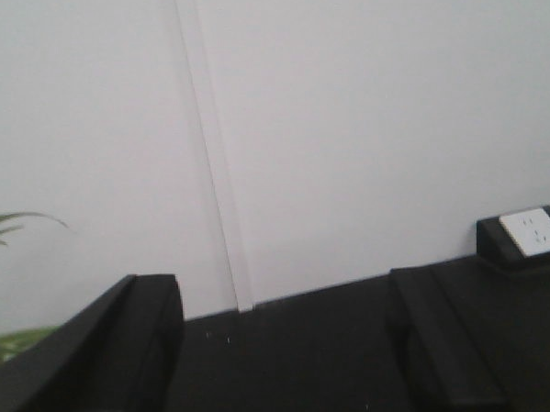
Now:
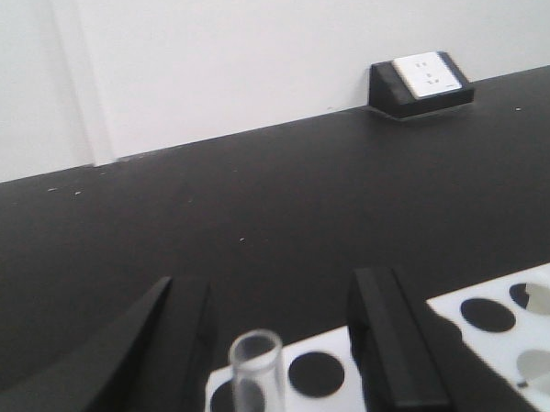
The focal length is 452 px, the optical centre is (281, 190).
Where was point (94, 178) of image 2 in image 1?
[239, 325]
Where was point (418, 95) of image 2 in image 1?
[526, 254]
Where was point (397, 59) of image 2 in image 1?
[502, 217]
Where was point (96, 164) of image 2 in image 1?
[240, 310]
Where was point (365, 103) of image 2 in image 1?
[474, 252]
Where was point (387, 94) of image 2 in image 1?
[496, 250]
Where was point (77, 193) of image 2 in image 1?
[228, 340]
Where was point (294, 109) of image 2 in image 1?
[405, 259]
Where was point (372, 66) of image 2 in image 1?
[478, 222]
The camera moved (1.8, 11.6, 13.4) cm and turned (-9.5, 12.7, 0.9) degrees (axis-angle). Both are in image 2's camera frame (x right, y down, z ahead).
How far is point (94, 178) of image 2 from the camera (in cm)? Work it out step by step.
Match in image 1: (239, 325)
Lens distortion: small
Corrected for the turn = (239, 325) rotated by (9.5, -12.7, -0.9) degrees = (139, 252)
Shift in y = 252 - 178 = 74 px
Pixels from centre = 252 - 190 = 62 px
Depth = (focal length · move down - pixels from centre · move ahead) / shift = (452 · 11.6 - 62 · 13.4) / 74 = (5243.2 - 830.8) / 74 = 4412.4 / 74 = 59.6 cm
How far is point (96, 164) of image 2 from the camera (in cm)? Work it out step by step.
Match in image 1: (240, 310)
Lens distortion: small
Corrected for the turn = (240, 310) rotated by (9.5, -12.7, -0.9) degrees = (139, 237)
Shift in y = 237 - 164 = 73 px
Pixels from centre = 237 - 190 = 47 px
Depth = (focal length · move down - pixels from centre · move ahead) / shift = (452 · 11.6 - 47 · 13.4) / 73 = (5243.2 - 629.8) / 73 = 4613.4 / 73 = 63.2 cm
